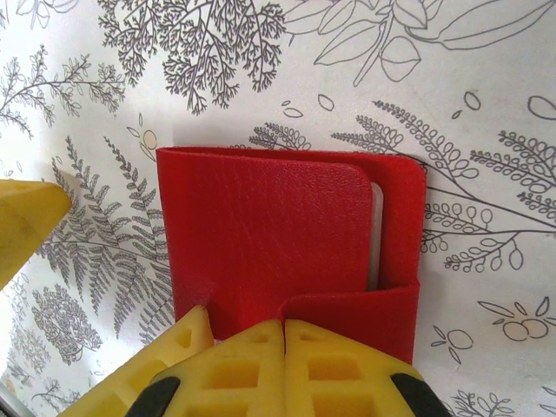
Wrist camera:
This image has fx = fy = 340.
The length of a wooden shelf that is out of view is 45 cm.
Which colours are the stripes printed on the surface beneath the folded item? The surface is not striped; it is printed with dark line drawings of plants on a pale background.
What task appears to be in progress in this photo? The gripper appears to be reaching for or handling the folded item lying on the patterned surface.
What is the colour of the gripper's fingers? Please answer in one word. Yellow
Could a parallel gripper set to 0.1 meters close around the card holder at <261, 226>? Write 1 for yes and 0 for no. 1
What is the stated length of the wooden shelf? 45 cm
